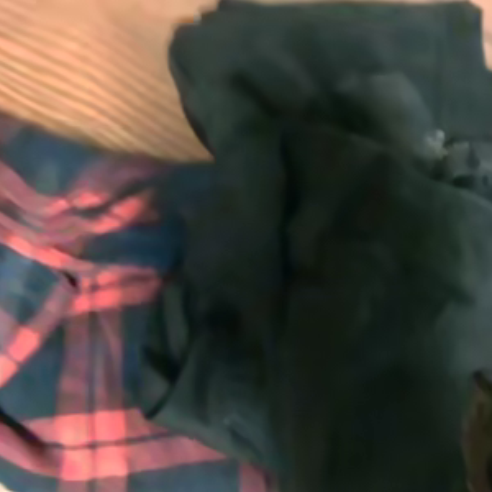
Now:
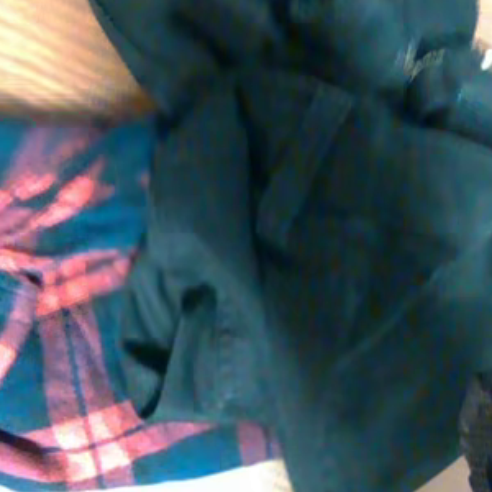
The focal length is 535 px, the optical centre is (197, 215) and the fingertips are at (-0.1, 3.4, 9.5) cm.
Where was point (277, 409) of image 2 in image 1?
[281, 439]
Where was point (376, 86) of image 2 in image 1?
[406, 153]
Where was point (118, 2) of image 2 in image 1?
[193, 62]
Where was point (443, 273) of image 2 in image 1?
[458, 315]
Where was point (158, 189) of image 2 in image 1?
[200, 212]
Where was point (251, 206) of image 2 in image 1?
[282, 231]
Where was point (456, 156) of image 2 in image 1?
[471, 207]
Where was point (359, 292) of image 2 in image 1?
[372, 310]
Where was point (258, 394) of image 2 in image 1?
[264, 425]
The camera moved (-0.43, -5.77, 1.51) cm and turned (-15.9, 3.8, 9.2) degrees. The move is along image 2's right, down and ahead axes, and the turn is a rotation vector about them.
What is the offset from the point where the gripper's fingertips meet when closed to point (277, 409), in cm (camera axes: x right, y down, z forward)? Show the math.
Match in image 1: (281, 439)
Lens distortion: small
Corrected for the turn = (281, 439) rotated by (15.9, -3.8, -9.2) degrees = (261, 266)
Shift in y = 266 - 409 = -143 px
Pixels from centre = 266 - 215 = 51 px
Depth = (focal length * move down - pixels from centre * move ahead) / shift = (535 * (-5.77) - 51 * 1.51) / (-143) = (-3086.95 - 77.01) / (-143) = -3163.96 / (-143) = 22.1 cm
Right of the camera = (x - centre x) * depth / focal length = (277 - 197) * 22.1 / 535 = 3.3 cm
Down from the camera = (y - centre y) * depth / focal length = (409 - 215) * 22.1 / 535 = 8.0 cm
From the fingertips = (right, down, depth) - fingertips = (3.3, 8.0, 22.1) - (-0.1, 3.4, 9.5) = (3.4, 4.6, 12.6) cm
Would the fingertips close on that exact spot? no
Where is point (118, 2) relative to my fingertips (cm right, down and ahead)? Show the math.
Match in image 1: (193, 62)
Lens distortion: small
Corrected for the turn = (193, 62) rotated by (15.9, -3.8, -9.2) degrees = (114, -112)
Shift in y = -112 - 2 = -114 px
Pixels from centre = -112 - 215 = -327 px
Depth = (focal length * move down - pixels from centre * move ahead) / shift = (535 * (-5.77) - (-327) * 1.51) / (-114) = (-3086.95 - (-493.77)) / (-114) = -2593.18 / (-114) = 22.7 cm
Right of the camera = (x - centre x) * depth / focal length = (118 - 197) * 22.7 / 535 = -3.4 cm
Down from the camera = (y - centre y) * depth / focal length = (2 - 215) * 22.7 / 535 = -9.0 cm
From the fingertips = (right, down, depth) - fingertips = (-3.4, -9.0, 22.7) - (-0.1, 3.4, 9.5) = (-3.3, -12.4, 13.2) cm
Would the fingertips close on that exact spot? no
